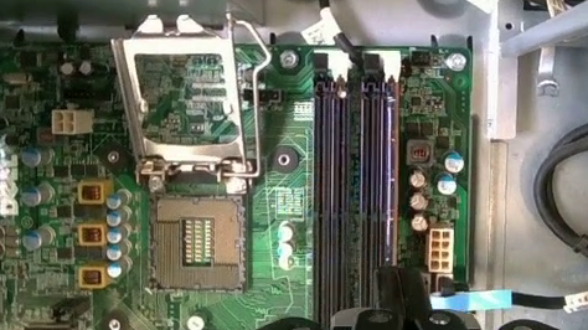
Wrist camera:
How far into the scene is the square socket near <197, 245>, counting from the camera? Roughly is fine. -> 21cm
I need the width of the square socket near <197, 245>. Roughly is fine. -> 4cm
